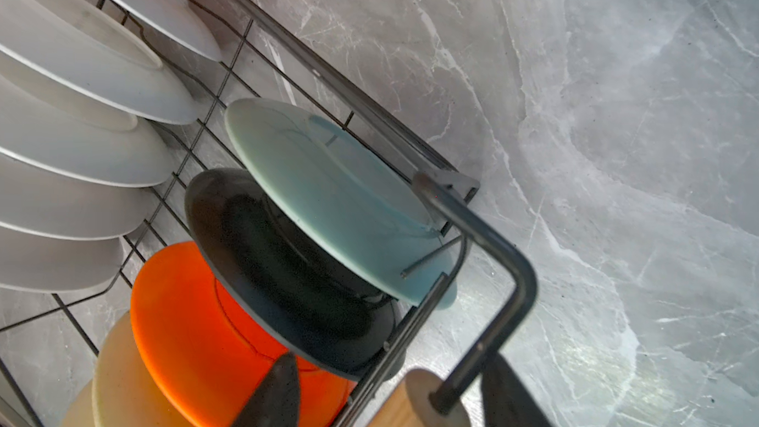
- wrist cam says up or down from the tool axis for the cream plate @ [26, 15]?
- up
- I need to line up with the cream plate @ [26, 15]. How far sideways?
- 21.3 cm left
- Does the TCP fall short of the cream plate @ [26, 15] after 9.3 cm along its heading? Write 1 for yes and 0 for no.
- 1
